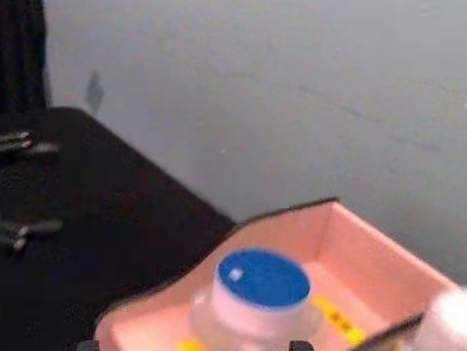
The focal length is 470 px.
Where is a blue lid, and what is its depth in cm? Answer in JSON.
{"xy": [263, 278], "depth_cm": 25.4}
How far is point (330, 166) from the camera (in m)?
0.425
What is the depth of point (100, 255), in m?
0.494
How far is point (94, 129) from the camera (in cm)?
77.8
